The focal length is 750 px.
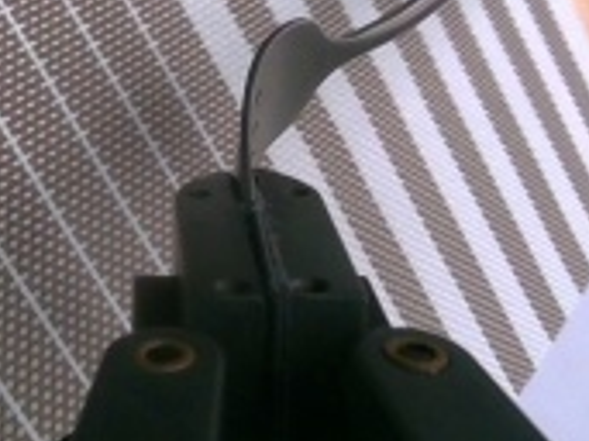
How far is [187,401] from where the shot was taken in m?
0.067

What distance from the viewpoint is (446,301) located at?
19.7 centimetres

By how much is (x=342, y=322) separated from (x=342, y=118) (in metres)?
0.102

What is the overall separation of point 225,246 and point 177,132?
59 mm

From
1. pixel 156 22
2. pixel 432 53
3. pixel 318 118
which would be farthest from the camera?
pixel 432 53

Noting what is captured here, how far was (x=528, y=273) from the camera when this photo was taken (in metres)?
0.224

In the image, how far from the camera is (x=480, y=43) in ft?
0.736

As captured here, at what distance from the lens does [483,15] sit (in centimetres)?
22.8

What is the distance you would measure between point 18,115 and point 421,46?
118 millimetres

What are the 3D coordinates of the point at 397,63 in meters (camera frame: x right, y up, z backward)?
(0.026, 0.040, -0.197)

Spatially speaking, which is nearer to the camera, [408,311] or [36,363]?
[36,363]

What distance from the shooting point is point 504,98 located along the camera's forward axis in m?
0.228

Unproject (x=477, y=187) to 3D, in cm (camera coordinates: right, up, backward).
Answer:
(4.8, 0.9, -21.3)

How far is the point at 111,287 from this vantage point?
13.3cm

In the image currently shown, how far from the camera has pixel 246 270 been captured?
0.292ft

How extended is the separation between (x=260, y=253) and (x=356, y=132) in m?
0.097

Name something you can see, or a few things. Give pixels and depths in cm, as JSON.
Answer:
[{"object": "metal spoon", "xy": [359, 39], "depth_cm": 17.4}]

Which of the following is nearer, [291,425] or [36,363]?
[291,425]
